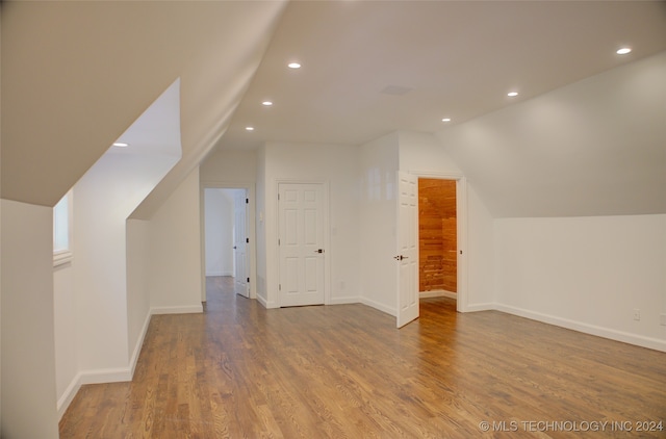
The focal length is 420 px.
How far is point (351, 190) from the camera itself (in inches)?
287

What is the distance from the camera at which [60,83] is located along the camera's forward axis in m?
1.00

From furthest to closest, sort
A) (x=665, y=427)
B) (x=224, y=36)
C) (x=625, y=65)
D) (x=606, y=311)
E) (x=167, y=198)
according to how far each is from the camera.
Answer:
(x=167, y=198), (x=606, y=311), (x=625, y=65), (x=665, y=427), (x=224, y=36)

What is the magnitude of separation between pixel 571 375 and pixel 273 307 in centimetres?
438

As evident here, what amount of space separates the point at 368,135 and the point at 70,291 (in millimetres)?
4472

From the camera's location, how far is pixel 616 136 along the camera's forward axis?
4086 millimetres

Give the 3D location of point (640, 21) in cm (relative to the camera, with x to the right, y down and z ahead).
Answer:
(208, -134, 281)

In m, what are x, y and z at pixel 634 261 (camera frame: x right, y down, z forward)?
(3.40, 0.48, 4.69)

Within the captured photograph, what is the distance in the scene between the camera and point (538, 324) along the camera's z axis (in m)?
5.64

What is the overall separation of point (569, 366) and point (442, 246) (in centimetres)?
437

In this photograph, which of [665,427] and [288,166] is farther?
[288,166]

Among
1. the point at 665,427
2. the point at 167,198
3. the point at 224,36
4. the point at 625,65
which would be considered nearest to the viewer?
the point at 224,36

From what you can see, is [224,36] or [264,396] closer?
[224,36]

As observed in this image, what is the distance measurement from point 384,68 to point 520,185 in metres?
3.07

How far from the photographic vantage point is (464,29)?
2.90 meters

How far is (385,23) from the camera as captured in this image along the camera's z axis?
280cm

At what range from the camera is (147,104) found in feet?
5.19

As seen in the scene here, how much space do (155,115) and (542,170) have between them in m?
4.56

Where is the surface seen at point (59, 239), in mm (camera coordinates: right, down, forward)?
(-2126, 158, 3234)

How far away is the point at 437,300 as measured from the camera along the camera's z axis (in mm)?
7668

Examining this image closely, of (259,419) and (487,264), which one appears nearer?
(259,419)

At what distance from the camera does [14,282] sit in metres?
1.27

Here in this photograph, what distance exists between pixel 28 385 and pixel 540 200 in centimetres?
572
